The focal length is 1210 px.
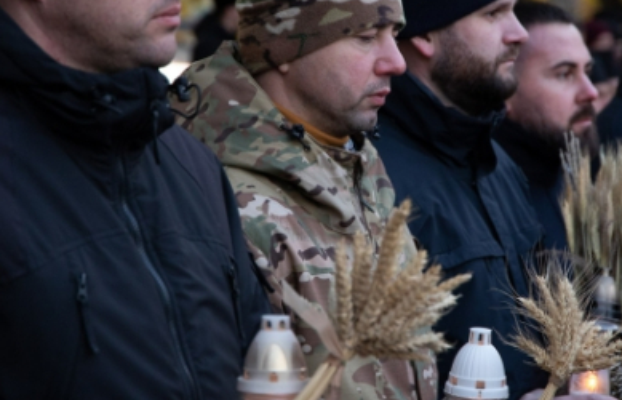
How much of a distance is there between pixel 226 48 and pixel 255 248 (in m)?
0.76

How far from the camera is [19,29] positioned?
6.97 ft

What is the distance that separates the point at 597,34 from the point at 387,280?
8.64m

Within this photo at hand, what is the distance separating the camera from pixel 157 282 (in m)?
2.16

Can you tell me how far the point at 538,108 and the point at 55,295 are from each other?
2.96 meters

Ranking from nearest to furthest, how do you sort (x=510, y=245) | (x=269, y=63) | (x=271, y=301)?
1. (x=271, y=301)
2. (x=269, y=63)
3. (x=510, y=245)

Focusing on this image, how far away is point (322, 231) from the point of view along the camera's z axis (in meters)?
2.92

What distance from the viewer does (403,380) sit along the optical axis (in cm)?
297

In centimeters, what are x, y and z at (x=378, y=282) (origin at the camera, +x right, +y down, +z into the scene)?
(11, 14, 201)

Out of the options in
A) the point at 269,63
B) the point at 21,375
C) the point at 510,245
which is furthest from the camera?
the point at 510,245

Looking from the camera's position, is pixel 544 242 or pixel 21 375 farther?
pixel 544 242

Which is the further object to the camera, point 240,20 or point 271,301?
point 240,20

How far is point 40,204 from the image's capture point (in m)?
2.06

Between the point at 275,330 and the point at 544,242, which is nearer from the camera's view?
the point at 275,330

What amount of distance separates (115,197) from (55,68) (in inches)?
10.1

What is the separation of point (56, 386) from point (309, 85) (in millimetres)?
1380

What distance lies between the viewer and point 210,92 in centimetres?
309

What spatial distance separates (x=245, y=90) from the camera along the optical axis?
3.06m

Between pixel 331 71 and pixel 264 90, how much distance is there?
193mm

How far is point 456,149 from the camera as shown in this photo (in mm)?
3807

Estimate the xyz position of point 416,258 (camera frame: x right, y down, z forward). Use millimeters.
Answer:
(173, 96, 1990)

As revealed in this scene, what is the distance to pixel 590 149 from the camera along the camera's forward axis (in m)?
4.69

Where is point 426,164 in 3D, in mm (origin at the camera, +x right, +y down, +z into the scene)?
(358, -112, 3764)
